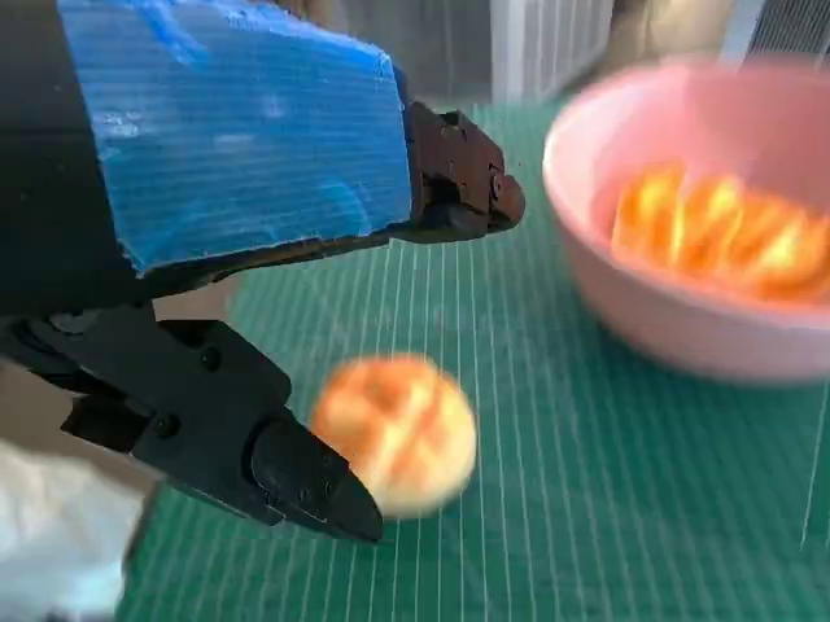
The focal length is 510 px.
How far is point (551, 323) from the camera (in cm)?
30.2
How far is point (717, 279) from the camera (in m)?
0.246
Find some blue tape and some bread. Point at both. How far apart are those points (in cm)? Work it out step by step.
Blue tape: at (249, 123), depth ≈ 6.0 cm
Bread: at (393, 415), depth ≈ 21.2 cm
Gap in the image plane ≈ 6.6 cm
Depth gap = 21.2 − 6.0 = 15.2 cm
Total distance = √(gap in the image plane² + depth gap²) = √(6.6² + 15.2²) = 16.6 cm
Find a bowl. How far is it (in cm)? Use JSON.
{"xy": [750, 119], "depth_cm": 29.5}
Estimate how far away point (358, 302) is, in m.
0.333
